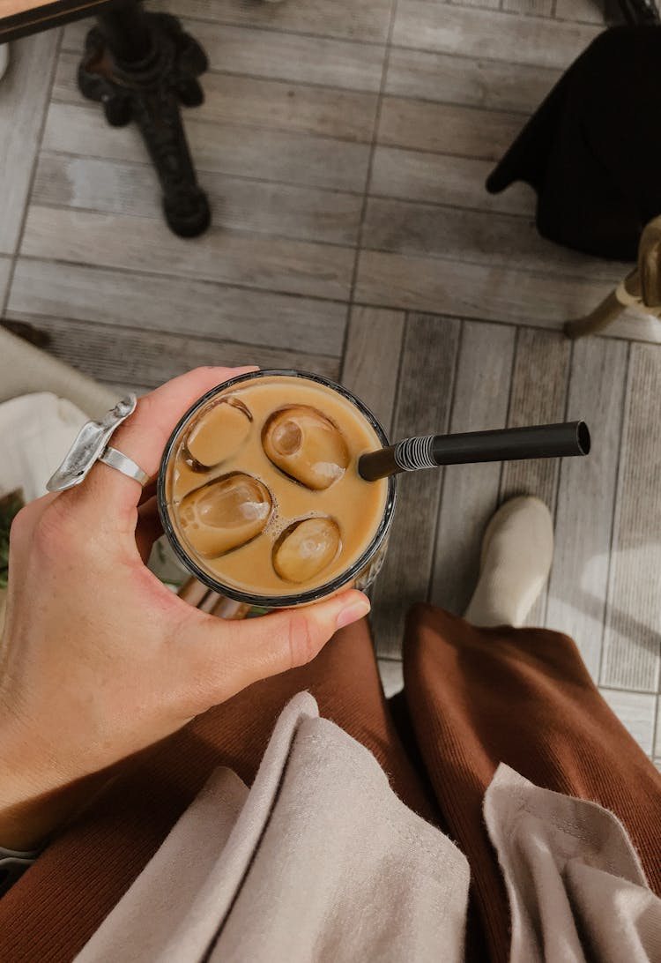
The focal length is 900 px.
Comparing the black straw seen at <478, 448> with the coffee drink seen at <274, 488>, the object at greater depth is the coffee drink.
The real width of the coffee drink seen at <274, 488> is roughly 7.8 centimeters.
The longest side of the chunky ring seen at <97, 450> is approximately 4.1 centimeters.
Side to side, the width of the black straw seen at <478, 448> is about 0.8 centimeters.
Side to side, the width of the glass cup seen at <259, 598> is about 8.0 centimeters.
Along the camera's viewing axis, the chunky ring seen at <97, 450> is 29.5 centimeters out.
